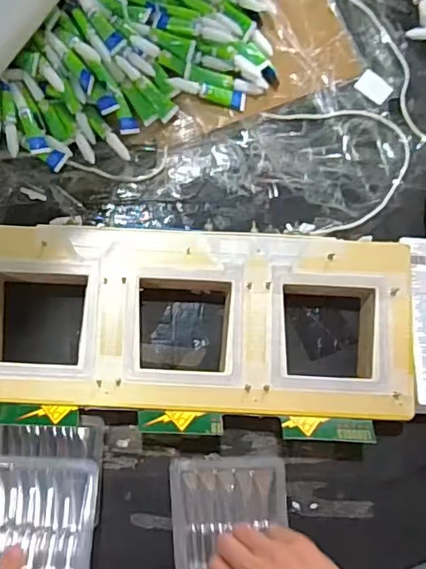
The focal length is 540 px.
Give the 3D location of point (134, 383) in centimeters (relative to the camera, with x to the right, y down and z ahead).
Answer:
(-7.3, 9.1, 48.0)

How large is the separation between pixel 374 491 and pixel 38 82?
52.5 cm

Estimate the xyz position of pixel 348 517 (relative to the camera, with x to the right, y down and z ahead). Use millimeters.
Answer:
(125, 223, 512)

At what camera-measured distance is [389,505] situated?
0.521 m

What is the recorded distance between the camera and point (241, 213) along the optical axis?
0.586 meters

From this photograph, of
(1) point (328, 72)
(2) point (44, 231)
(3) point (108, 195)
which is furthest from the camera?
(1) point (328, 72)

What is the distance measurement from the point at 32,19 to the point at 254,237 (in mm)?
299

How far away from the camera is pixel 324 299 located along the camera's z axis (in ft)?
1.869

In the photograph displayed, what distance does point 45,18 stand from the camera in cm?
57.0

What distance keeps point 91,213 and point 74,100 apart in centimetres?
11.5

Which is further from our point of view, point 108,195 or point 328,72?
point 328,72

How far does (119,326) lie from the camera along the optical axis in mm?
493

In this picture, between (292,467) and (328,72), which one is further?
(328,72)

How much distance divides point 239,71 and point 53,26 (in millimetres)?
195

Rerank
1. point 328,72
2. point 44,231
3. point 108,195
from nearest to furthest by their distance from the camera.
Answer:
point 44,231
point 108,195
point 328,72

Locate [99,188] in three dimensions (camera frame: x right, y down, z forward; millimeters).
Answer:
(-122, -96, 568)

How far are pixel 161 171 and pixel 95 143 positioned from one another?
7.4 centimetres

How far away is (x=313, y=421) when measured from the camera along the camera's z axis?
497 mm

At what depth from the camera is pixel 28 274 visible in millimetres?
498

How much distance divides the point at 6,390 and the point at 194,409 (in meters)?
0.173

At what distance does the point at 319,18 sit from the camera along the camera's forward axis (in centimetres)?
65.2

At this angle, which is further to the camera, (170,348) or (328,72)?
(328,72)

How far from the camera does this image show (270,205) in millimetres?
591
